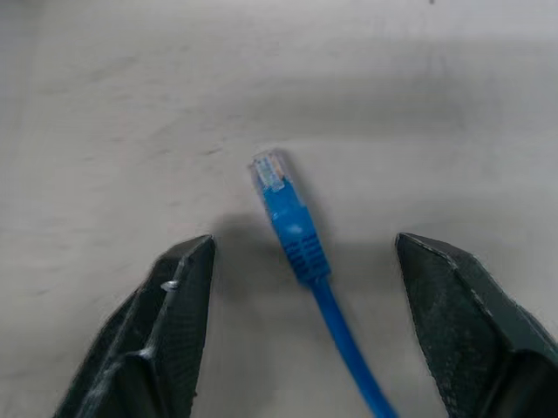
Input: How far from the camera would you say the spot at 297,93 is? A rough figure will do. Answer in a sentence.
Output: The spot at 297,93 is at a depth of 12 centimeters.
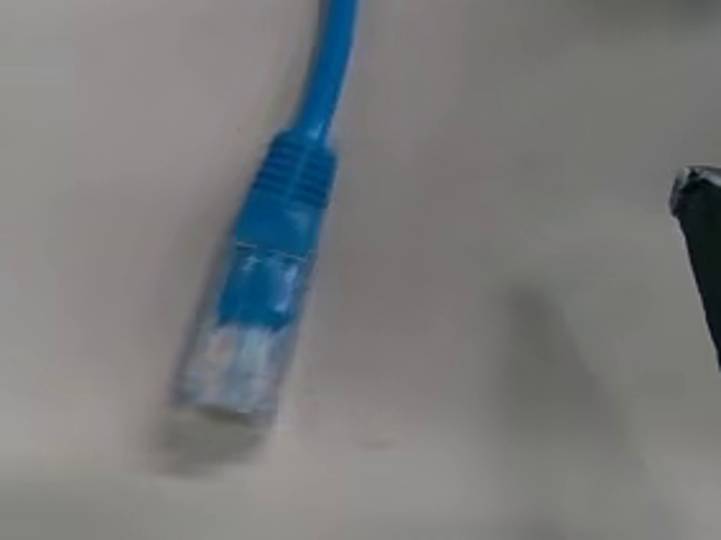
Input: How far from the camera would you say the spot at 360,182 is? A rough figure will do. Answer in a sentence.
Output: The spot at 360,182 is at a depth of 14 centimeters.
